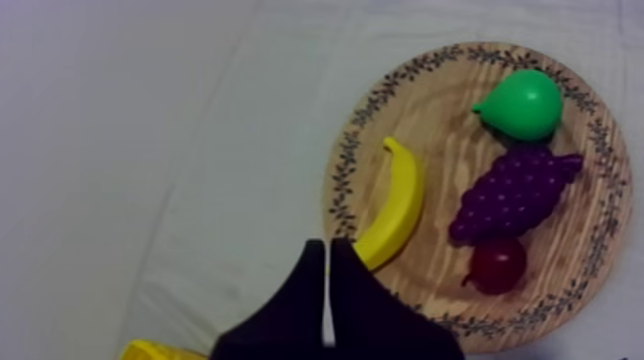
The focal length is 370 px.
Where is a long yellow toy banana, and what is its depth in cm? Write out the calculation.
Position in the image: (380, 241)
Opposite edges: (376, 267), (409, 151)
Apparent size = √((409 - 376)² + (267 - 151)²) = 121 px
Physical size ≈ 12.3 cm
Depth = focal length · physical size / apparent size = 370 · 12.3 / 121 = 37.6 cm
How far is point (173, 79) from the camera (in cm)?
53.1
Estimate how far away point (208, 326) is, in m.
0.466
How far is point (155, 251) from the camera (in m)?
0.558
